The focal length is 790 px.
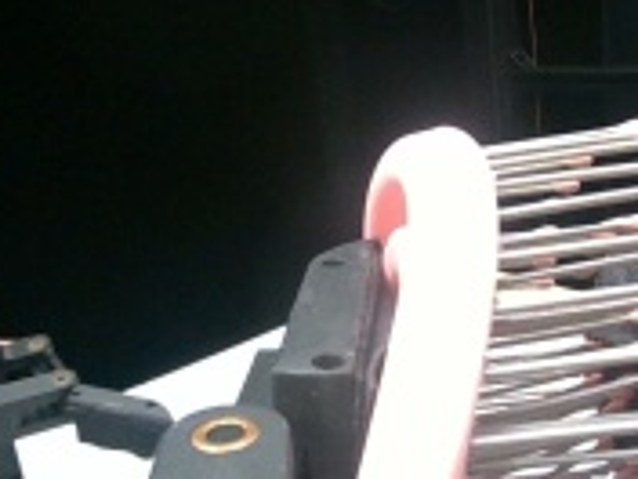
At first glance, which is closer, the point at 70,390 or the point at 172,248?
the point at 70,390

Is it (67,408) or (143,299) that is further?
(143,299)

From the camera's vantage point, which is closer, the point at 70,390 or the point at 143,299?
the point at 70,390

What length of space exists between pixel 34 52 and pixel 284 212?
480 millimetres

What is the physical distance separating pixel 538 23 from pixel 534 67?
0.275 ft

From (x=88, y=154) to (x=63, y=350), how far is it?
30.4 cm

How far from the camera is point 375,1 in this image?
145.3 cm

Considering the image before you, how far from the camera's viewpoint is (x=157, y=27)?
4.121 ft

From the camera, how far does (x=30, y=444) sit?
0.578 meters

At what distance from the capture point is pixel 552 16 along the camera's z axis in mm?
1415

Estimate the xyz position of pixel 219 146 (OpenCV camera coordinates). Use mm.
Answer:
(-160, -154, 1350)

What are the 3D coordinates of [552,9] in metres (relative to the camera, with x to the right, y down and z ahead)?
(0.431, -0.424, 1.412)

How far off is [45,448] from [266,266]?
87.5 centimetres

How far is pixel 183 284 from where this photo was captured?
136.1 centimetres

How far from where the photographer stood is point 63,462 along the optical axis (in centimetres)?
55.0

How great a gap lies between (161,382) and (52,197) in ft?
2.335

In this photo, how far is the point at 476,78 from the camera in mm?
1512

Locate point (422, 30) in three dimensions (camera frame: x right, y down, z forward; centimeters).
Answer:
(20.3, -40.2, 151.7)

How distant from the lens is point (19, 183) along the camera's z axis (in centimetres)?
119.5

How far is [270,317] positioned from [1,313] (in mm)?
445

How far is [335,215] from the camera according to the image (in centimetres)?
149.2
